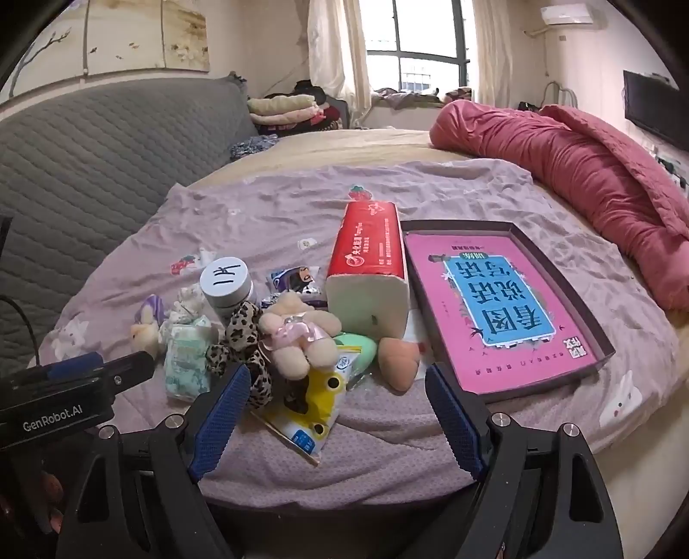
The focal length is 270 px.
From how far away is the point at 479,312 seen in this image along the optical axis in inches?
11.33

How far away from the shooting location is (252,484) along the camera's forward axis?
0.636 feet

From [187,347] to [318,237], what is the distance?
300mm

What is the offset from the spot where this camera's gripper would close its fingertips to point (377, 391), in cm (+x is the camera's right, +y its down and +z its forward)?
(3.3, 5.3, 10.0)

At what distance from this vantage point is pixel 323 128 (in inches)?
68.87

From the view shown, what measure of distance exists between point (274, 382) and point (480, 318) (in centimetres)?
23.6

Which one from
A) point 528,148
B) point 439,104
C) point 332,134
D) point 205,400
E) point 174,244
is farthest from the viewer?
point 439,104

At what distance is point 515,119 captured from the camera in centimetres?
74.9

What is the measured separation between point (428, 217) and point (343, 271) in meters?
0.324

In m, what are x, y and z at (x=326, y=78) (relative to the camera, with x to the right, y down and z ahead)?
(-0.137, -2.190, 2.043)

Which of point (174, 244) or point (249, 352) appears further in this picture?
point (174, 244)

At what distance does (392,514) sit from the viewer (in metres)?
0.178

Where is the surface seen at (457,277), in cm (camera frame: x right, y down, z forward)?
(16.1, -2.3, 34.0)

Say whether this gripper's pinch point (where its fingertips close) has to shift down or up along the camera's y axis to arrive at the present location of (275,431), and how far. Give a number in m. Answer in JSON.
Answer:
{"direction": "down", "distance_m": 0.088}

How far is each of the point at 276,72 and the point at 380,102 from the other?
1.159 meters

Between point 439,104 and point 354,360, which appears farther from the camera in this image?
point 439,104

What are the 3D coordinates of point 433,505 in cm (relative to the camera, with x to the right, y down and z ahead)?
(8.4, 19.2, 17.3)

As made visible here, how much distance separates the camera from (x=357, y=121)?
2316mm

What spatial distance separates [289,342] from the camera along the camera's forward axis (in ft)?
0.634

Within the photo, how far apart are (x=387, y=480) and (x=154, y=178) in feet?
3.457

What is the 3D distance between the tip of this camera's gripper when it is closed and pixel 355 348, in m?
0.094

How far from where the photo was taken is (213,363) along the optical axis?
219mm

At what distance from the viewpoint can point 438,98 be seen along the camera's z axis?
2.272 metres

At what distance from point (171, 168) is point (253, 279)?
835 mm

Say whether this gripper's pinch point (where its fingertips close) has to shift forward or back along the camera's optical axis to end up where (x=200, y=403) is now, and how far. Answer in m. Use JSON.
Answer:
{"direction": "back", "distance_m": 0.049}

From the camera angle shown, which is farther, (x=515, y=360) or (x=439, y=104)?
(x=439, y=104)

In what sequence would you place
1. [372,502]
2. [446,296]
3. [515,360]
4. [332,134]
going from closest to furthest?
[372,502], [515,360], [446,296], [332,134]
